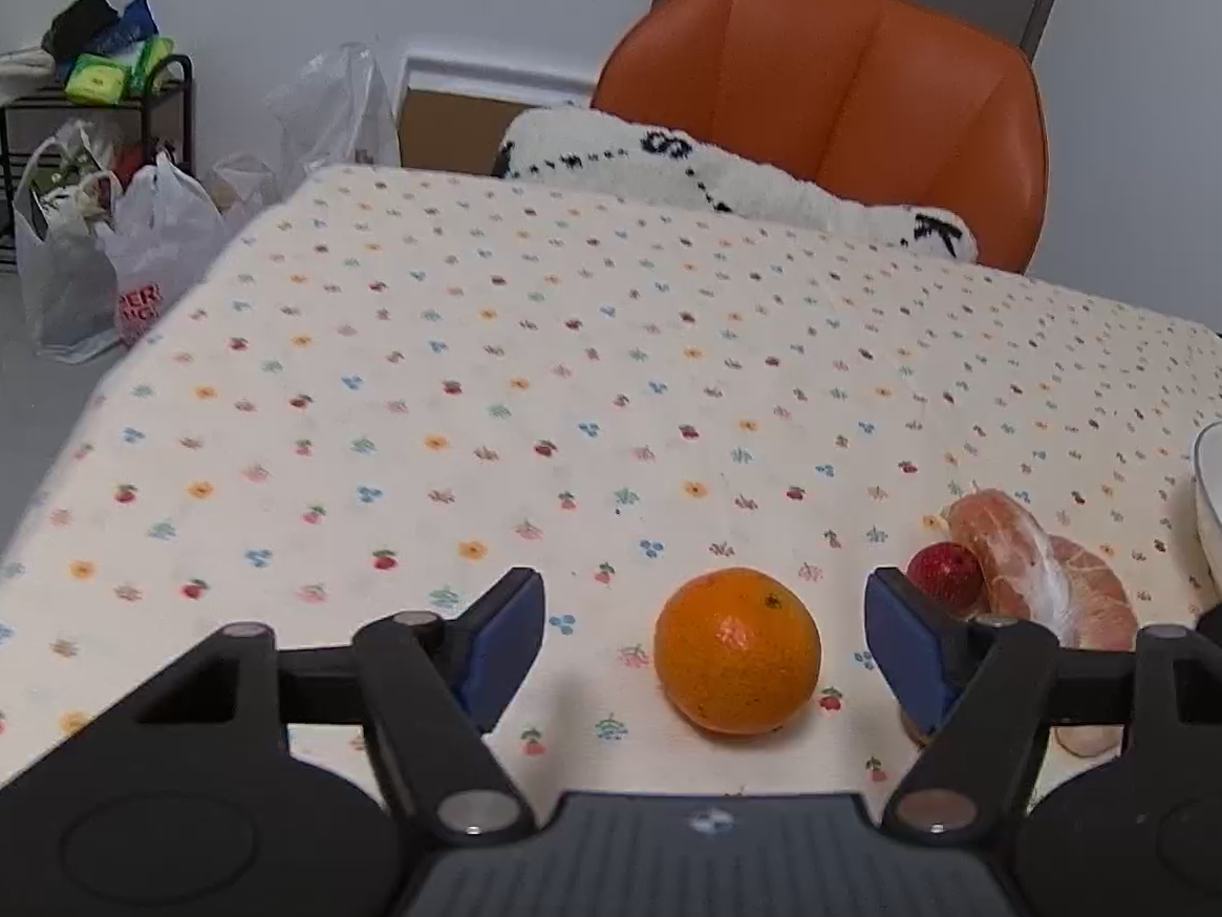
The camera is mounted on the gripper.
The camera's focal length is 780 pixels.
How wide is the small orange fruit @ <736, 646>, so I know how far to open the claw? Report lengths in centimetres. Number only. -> 4
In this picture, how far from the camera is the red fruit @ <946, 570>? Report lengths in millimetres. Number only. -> 235
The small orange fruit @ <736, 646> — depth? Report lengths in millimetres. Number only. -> 176
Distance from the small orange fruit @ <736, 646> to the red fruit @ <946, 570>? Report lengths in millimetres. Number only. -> 91
